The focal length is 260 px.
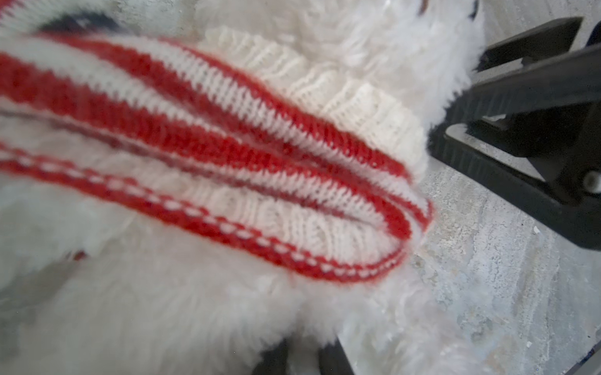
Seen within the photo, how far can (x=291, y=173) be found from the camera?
70mm

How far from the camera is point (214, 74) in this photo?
0.066 m

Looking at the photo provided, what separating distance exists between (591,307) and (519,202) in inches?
8.90

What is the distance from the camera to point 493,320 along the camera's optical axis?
0.189 metres

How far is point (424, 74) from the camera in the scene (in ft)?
0.252

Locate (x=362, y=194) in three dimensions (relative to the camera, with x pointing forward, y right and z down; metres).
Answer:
(0.074, 0.017, 0.002)

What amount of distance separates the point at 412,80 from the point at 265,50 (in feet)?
0.143

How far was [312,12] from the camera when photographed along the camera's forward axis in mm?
69

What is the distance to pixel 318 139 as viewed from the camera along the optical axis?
0.228 feet

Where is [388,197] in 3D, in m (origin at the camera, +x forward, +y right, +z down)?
(0.078, 0.026, 0.003)

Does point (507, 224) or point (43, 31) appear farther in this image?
point (507, 224)

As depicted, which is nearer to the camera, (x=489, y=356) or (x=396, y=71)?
(x=396, y=71)

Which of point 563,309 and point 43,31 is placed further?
point 563,309

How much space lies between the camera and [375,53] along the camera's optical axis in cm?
7.1

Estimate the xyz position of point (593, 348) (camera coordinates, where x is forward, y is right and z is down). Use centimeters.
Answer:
(22.0, 24.9, 12.7)

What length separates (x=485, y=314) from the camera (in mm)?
187

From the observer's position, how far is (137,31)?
13.9 cm

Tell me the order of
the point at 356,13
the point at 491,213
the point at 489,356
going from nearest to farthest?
the point at 356,13, the point at 489,356, the point at 491,213

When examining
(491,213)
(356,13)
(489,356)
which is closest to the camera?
(356,13)

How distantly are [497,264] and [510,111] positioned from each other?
0.161m

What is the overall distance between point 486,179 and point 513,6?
0.814 feet

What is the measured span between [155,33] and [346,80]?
0.418ft

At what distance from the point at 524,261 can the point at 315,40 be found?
0.242 metres
